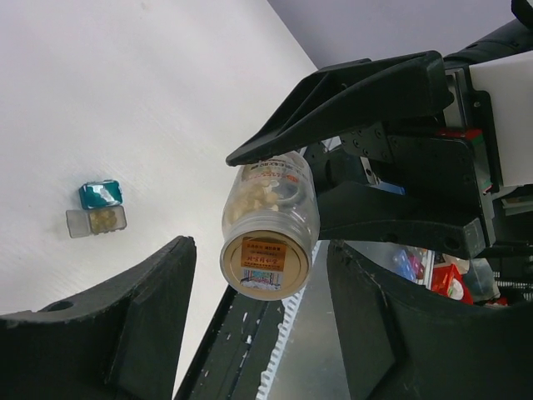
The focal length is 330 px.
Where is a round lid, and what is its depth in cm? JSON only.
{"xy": [263, 264], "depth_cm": 13.9}
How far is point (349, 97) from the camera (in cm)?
14.9
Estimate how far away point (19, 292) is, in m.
0.313
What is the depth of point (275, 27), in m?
0.655
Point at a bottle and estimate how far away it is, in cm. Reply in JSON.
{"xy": [271, 221], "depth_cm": 13.6}
